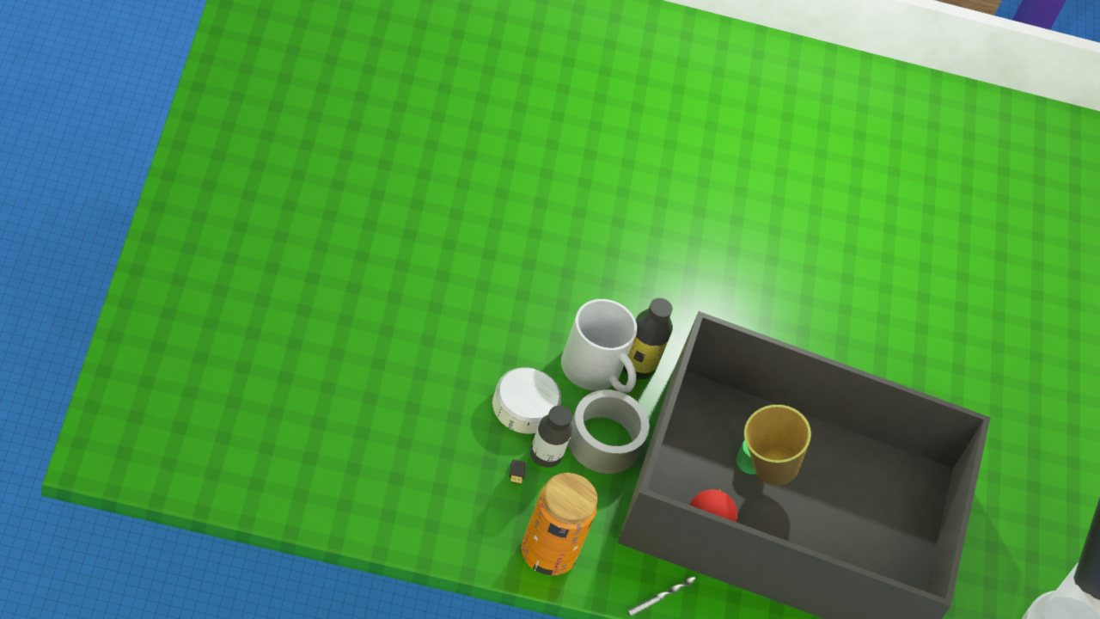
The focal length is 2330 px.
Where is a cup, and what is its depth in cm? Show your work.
Location: (777, 443)
Edges: (768, 406), (792, 480)
Span in pixels = √((792 - 768)² + (480 - 406)²) = 78 px
Actual span ≈ 9.7 cm
Depth = focal length · actual span / span in pixels = 2330 · 9.7 / 78 = 289.8 cm
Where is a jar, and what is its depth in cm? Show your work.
Location: (559, 524)
Edges: (533, 513), (586, 534)
Span in pixels = √((586 - 533)² + (534 - 513)²) = 57 px
Actual span ≈ 6.9 cm
Depth = focal length · actual span / span in pixels = 2330 · 6.9 / 57 = 282.1 cm
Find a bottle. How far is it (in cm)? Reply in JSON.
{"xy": [650, 338], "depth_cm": 299.7}
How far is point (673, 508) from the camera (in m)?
2.820
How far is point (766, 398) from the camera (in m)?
3.083
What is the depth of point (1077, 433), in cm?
316.3
